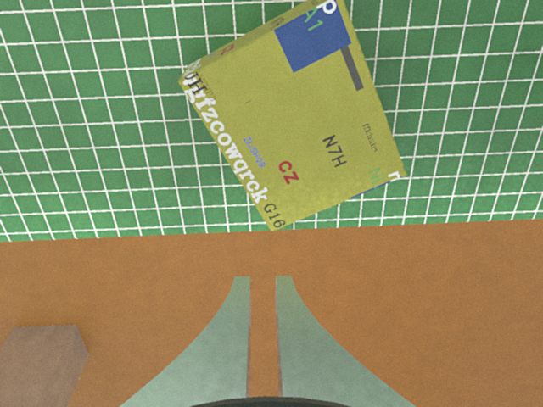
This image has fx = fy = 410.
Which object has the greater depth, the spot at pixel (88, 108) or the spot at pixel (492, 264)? spot at pixel (492, 264)
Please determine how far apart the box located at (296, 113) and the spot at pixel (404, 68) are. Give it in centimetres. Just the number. 7.6
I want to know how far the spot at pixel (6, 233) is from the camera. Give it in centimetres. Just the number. 29.4
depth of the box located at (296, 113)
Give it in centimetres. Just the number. 21.5
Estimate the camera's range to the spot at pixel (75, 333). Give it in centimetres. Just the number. 155.6
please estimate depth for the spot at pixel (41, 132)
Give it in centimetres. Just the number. 25.4
